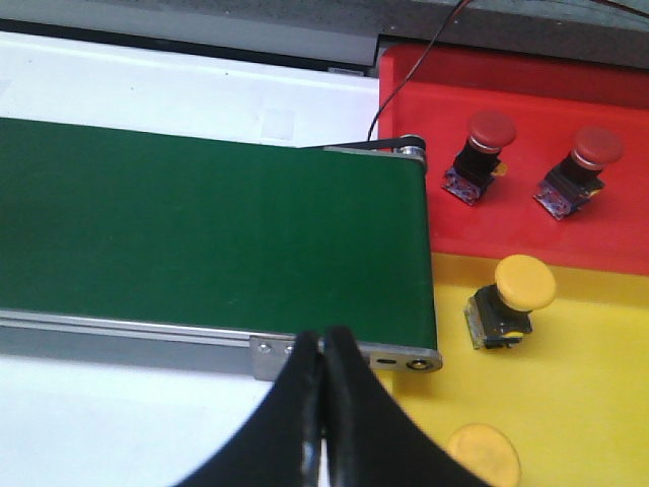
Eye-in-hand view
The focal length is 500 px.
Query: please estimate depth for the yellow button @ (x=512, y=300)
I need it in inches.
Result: 12.0 in
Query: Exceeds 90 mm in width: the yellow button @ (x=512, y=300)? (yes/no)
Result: No
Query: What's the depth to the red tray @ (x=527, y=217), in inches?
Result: 17.2 in
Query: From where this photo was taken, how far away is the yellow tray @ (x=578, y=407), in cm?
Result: 34.3 cm
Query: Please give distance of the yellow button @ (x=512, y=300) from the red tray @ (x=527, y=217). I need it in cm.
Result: 15.5 cm
